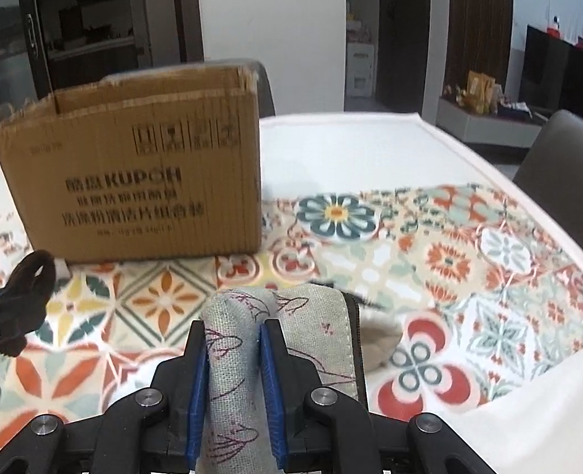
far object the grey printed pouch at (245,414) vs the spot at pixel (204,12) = the spot at pixel (204,12)
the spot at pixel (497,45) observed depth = 209.7 cm
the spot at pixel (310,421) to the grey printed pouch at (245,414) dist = 2.6 cm
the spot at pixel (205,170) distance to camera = 26.4 cm
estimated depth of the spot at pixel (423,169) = 49.5 cm
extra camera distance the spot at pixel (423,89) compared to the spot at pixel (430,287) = 230.2 cm
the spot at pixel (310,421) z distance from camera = 7.3 cm
